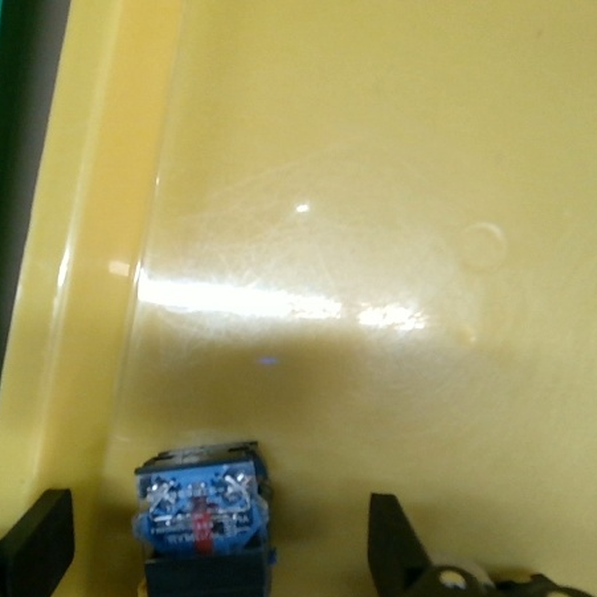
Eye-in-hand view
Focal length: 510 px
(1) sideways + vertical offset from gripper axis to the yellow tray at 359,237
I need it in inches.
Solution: right 1.7 in / up 3.4 in
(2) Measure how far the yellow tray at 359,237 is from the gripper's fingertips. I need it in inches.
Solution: ~3.8 in
